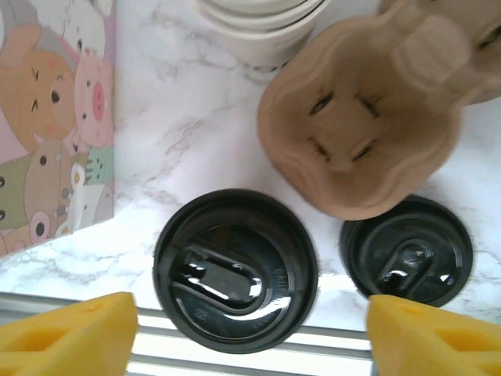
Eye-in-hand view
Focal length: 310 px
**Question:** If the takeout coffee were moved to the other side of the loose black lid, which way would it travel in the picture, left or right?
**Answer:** right

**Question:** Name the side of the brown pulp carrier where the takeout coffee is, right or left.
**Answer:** left

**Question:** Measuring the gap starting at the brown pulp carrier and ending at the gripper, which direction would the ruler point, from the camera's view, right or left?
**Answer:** left

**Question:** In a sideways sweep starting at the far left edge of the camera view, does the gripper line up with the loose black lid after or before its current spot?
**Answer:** after

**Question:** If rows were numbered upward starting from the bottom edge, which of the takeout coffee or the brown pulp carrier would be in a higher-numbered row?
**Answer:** the brown pulp carrier

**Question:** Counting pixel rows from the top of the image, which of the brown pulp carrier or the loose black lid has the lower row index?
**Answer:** the brown pulp carrier

